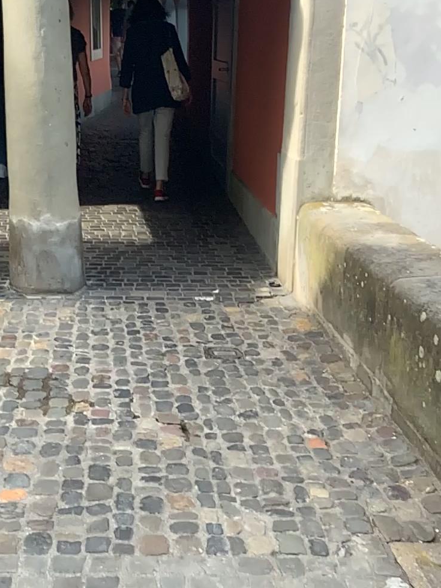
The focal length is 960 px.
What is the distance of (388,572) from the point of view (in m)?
2.94

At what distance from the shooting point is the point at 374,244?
15.5ft

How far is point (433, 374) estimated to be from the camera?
3508 mm

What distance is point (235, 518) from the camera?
3.19m

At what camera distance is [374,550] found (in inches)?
120

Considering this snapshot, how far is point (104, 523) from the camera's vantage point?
3.11 m

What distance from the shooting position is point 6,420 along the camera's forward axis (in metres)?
3.86

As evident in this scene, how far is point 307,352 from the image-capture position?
15.8 feet

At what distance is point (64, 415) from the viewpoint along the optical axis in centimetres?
393
